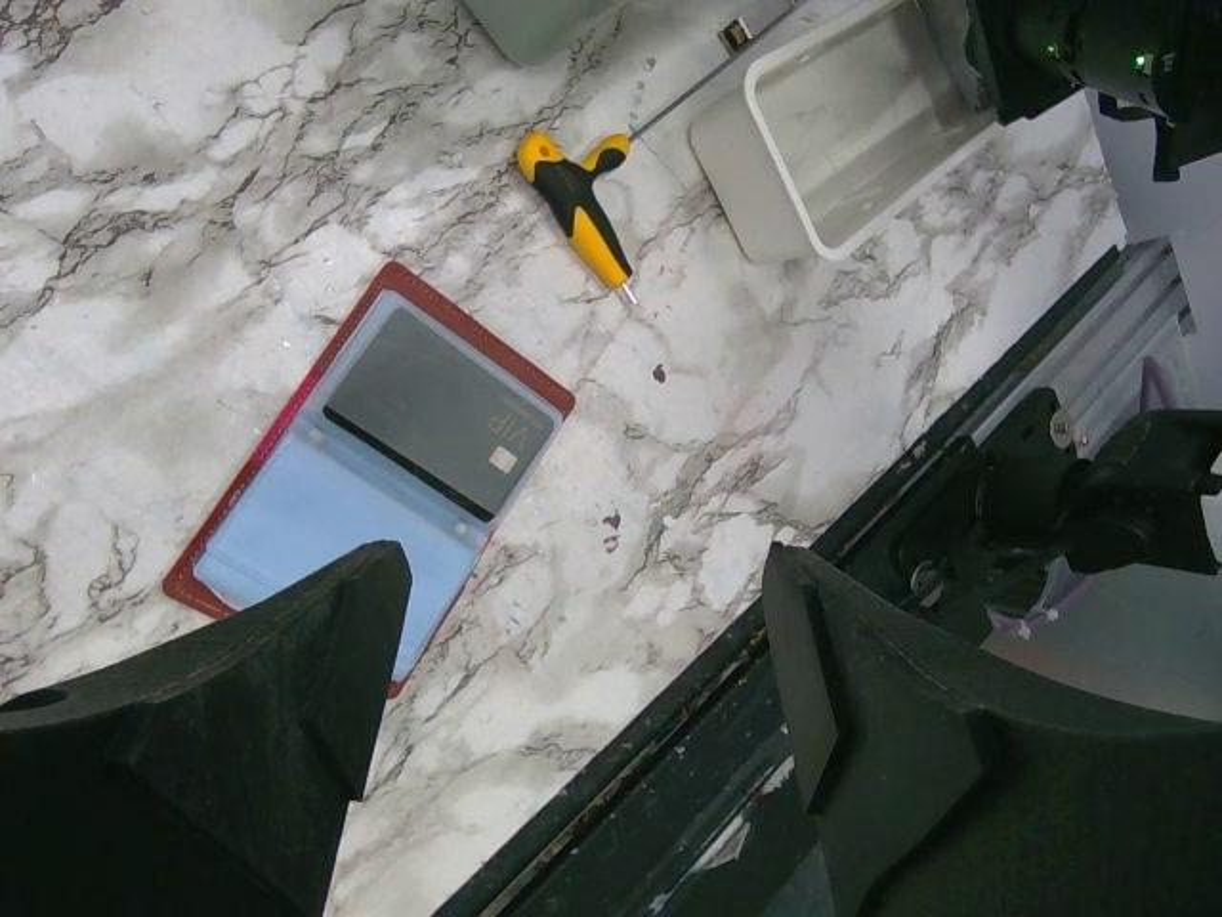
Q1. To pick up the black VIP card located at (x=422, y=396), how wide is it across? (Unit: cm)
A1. Close to 5.7 cm.

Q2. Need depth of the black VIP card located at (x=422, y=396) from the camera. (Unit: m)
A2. 0.311 m from the camera.

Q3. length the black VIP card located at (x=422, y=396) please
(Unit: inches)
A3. I make the black VIP card located at (x=422, y=396) about 3.3 in.

